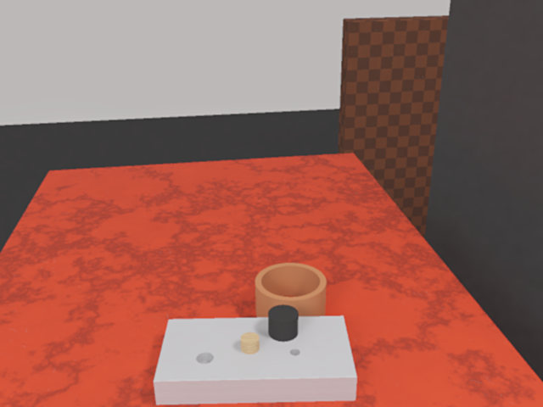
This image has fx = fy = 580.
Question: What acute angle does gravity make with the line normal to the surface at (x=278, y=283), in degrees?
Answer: ~90 deg

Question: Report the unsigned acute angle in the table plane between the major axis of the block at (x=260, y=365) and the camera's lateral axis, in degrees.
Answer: ~1 deg

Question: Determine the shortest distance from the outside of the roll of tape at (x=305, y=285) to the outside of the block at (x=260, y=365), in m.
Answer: ~0.01 meters

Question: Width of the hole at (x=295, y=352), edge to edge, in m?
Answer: ~0.01 meters

